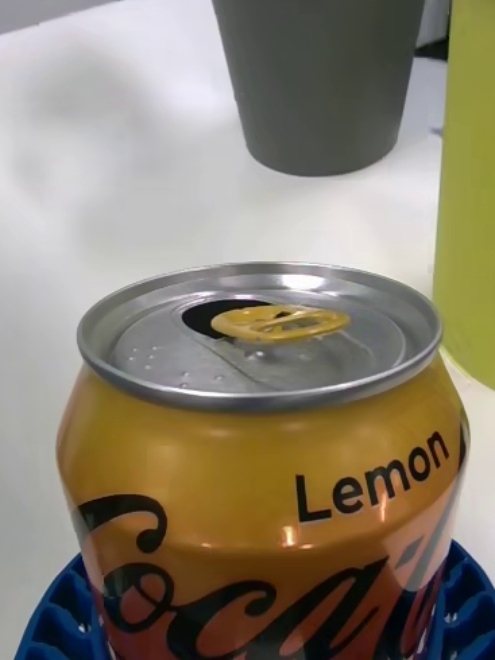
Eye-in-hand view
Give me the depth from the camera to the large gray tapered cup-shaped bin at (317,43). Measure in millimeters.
430 millimetres
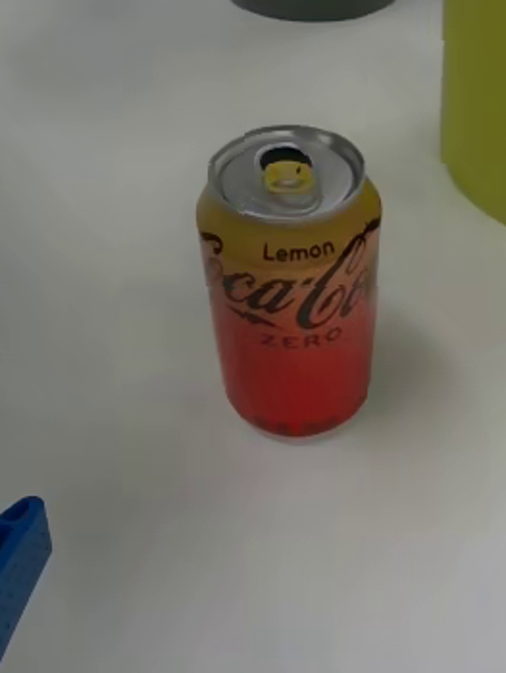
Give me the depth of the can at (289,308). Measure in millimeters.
264 millimetres
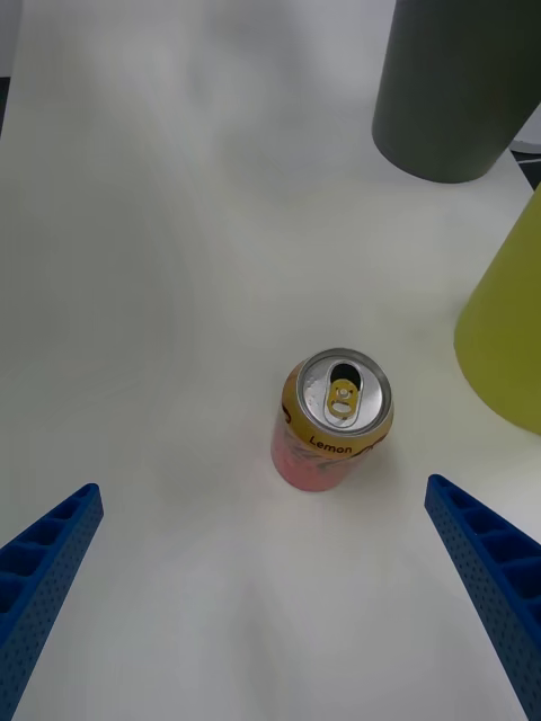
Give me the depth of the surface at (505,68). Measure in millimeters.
399 millimetres
